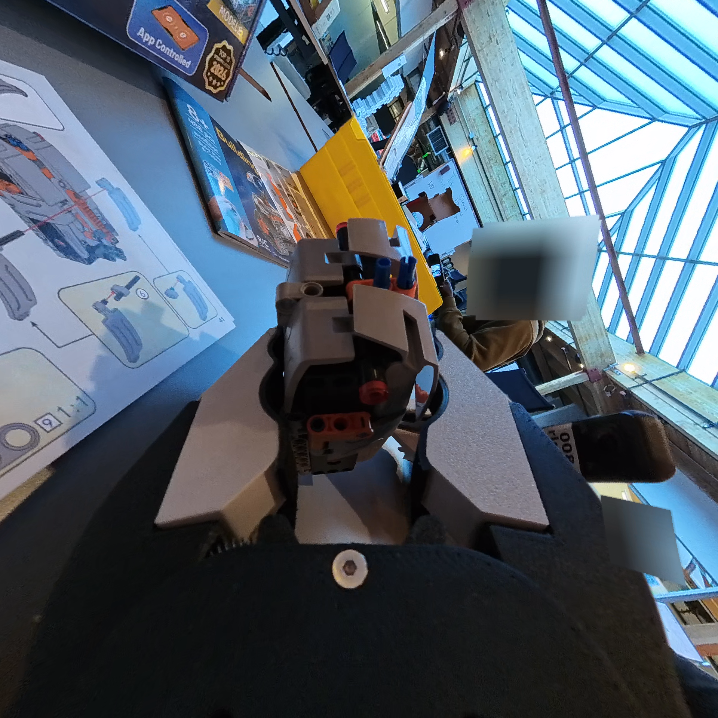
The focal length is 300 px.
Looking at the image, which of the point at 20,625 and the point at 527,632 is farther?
the point at 20,625

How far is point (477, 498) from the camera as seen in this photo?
0.06 metres

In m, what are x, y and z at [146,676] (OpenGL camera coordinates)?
(-0.028, -0.042, -0.040)

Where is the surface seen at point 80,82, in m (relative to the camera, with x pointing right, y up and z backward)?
(-0.134, 0.134, -0.146)

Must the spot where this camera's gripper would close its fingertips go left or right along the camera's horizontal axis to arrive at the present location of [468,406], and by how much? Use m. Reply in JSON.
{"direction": "right", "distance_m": 0.033}

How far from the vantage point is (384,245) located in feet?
0.35

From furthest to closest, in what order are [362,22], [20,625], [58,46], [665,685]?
[362,22]
[58,46]
[20,625]
[665,685]

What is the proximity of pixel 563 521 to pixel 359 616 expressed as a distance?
4.4 centimetres

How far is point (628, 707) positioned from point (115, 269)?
0.17 metres

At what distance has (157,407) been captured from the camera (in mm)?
114

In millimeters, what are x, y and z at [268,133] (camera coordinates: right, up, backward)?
(-115, 287, -383)

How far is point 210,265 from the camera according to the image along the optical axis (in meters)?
0.18

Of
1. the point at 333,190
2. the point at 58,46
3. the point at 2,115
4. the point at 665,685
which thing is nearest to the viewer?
the point at 665,685

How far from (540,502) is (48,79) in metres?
0.24

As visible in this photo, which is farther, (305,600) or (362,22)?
(362,22)

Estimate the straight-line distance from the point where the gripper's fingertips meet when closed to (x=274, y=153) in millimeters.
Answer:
333

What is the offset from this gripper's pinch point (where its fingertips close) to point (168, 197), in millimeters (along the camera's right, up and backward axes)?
(-106, 76, -16)

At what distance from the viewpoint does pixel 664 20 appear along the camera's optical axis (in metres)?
4.07

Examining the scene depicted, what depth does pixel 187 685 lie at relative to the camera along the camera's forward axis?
0.128ft

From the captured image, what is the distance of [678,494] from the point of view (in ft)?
14.47

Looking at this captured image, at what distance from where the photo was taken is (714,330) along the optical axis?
496.7cm

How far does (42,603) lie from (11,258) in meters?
0.10

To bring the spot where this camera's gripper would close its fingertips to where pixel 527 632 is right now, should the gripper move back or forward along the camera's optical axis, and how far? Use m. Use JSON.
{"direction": "back", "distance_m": 0.110}

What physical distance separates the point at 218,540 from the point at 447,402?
0.217 feet

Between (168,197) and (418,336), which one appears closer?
(418,336)

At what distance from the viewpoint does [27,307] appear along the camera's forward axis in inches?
3.54

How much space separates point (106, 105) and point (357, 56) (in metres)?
6.65
